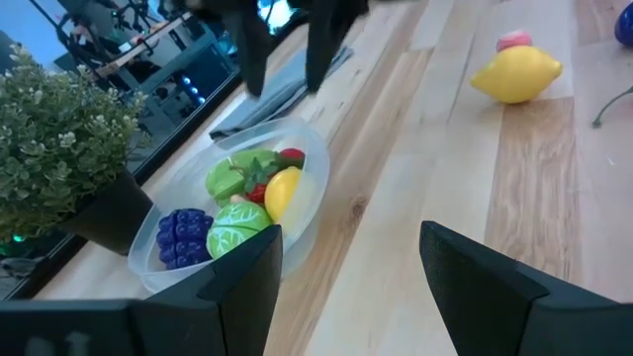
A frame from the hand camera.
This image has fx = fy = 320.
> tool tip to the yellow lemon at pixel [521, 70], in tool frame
Along the gripper's own axes, the yellow lemon at pixel [521, 70] is offset from the fingertips by 0.146 metres to the right, 0.052 metres up and 0.166 metres forward.
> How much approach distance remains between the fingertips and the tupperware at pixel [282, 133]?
The gripper's remaining advance to be level with the tupperware at pixel [282, 133] is 0.218 metres.
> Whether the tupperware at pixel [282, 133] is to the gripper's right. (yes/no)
No.
